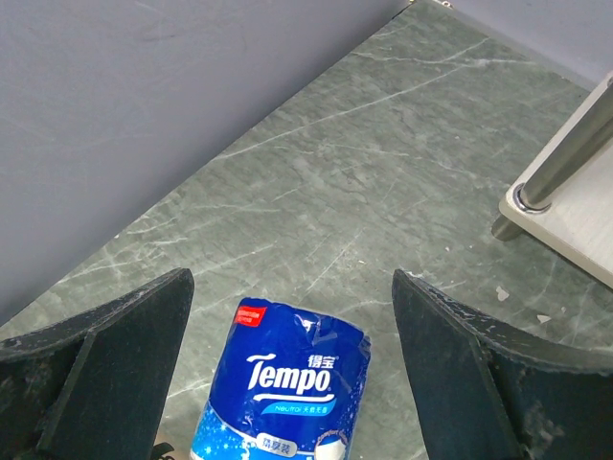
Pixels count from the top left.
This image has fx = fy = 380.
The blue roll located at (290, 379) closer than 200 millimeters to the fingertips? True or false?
true
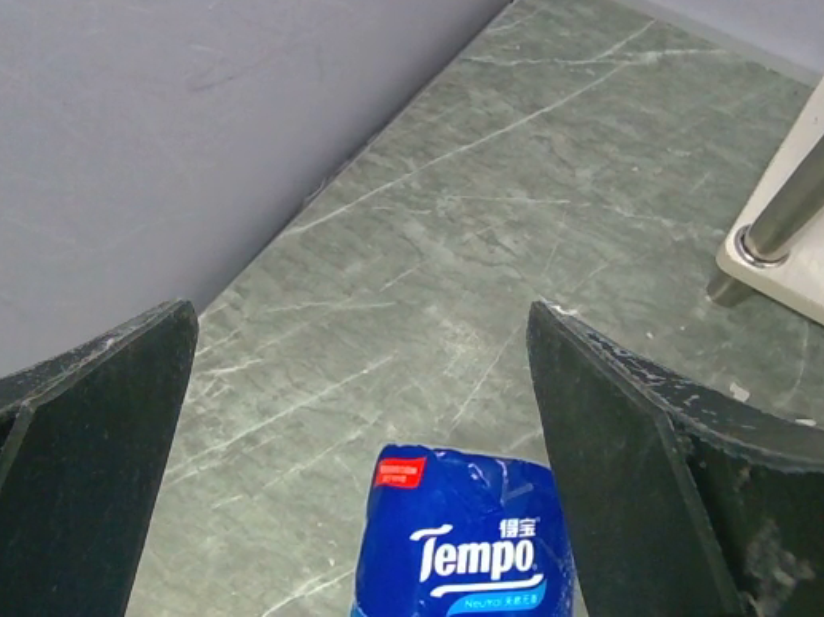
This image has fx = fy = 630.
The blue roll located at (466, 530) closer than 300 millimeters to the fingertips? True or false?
true
